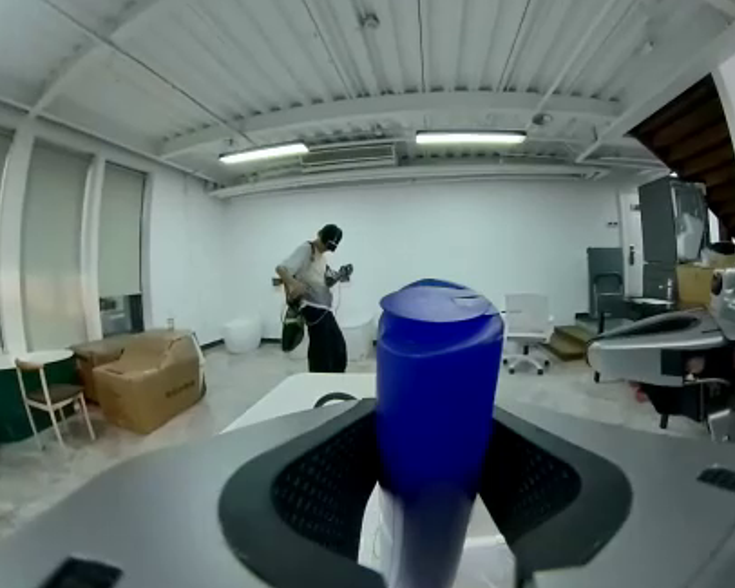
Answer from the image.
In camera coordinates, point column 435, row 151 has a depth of 3.60 m.
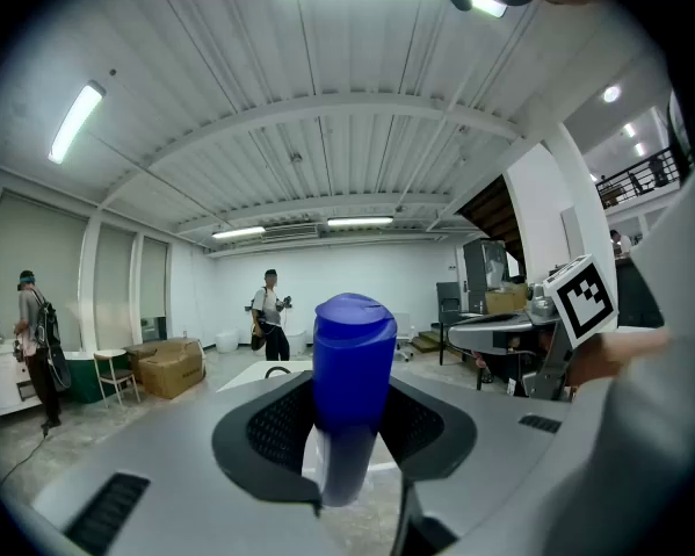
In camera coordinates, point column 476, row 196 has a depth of 2.51 m.
